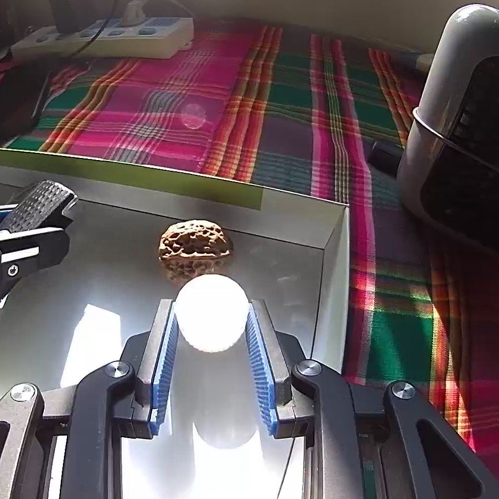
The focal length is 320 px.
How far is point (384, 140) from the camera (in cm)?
20.8
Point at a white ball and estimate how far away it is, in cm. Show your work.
Pixel: (211, 319)
Opposite edges: (194, 278), (231, 347)
Size in the image = sqrt((231 - 194)**2 + (347 - 278)**2) = 78 px
Real size ~ 3.0 cm
Distance = focal length * real size / size in the image = 320 * 3.0 / 78 = 12.3 cm
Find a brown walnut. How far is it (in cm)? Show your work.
Pixel: (196, 243)
Opposite edges: (160, 260), (228, 236)
Size in the image = sqrt((228 - 160)**2 + (260 - 236)**2) = 72 px
Real size ~ 3.0 cm
Distance = focal length * real size / size in the image = 320 * 3.0 / 72 = 13.3 cm
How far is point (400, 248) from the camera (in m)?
0.15
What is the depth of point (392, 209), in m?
0.17
